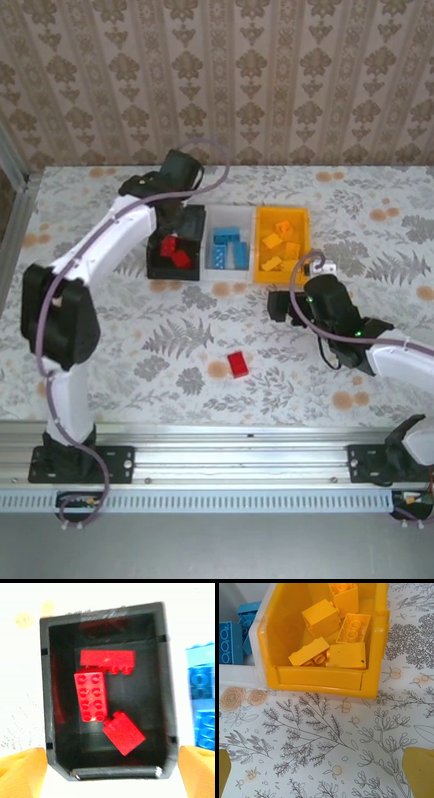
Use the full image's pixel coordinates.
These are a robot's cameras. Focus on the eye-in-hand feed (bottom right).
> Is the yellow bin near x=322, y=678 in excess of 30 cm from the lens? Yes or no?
no
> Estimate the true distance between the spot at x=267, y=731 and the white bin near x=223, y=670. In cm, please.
Around 9.3 cm, point to point.
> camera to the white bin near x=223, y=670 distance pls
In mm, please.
Close to 208 mm.
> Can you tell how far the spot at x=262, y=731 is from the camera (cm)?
20.9 cm from the camera.
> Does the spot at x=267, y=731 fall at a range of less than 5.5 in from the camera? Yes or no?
no
